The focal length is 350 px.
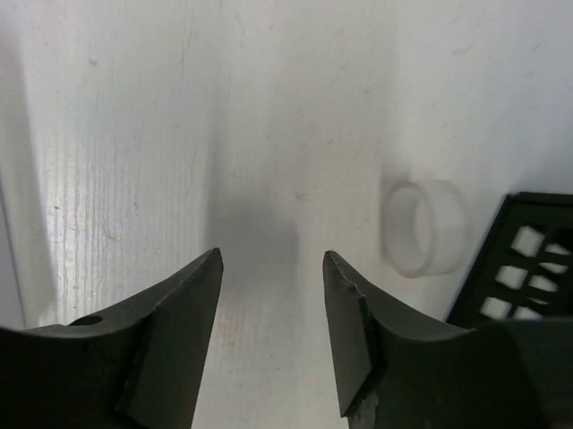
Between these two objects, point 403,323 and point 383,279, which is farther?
point 383,279

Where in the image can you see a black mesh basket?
(537, 204)

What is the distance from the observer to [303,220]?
19.1cm

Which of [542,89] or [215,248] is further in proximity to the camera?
[542,89]

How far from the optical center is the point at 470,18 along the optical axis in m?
0.203

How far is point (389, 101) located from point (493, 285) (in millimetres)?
123

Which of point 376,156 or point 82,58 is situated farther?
point 376,156

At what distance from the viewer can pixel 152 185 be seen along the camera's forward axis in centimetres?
16.9

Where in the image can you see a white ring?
[444,224]

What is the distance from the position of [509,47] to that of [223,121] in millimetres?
181

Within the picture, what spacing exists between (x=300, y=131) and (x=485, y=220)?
133mm

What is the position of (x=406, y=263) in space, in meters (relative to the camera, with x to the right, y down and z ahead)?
(0.072, 0.026, 0.210)

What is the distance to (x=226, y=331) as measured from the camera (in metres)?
0.187

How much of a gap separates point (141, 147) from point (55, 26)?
62 millimetres

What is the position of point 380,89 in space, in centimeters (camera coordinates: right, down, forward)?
(5.2, -7.2, 19.4)

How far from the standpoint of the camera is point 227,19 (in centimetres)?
17.0

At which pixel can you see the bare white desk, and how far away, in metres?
(269, 89), 0.179 metres

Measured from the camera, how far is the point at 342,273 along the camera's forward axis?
114 mm

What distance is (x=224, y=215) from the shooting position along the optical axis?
18.0 cm

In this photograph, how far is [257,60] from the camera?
176 mm
